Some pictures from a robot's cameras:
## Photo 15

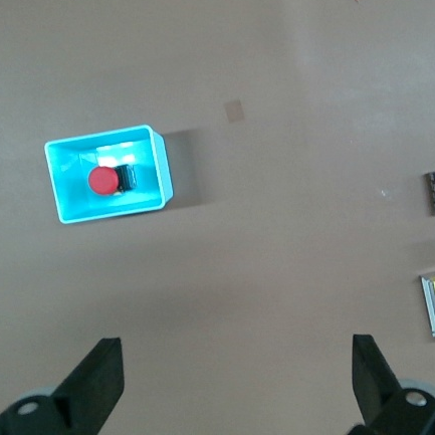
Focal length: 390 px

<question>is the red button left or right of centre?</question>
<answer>left</answer>
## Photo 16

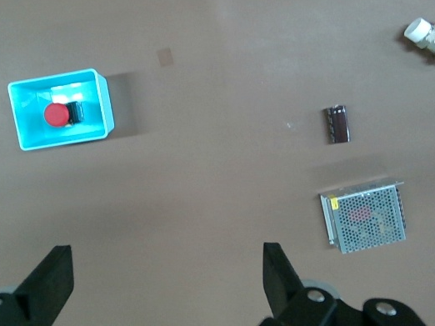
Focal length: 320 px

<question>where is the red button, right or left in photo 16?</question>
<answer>left</answer>
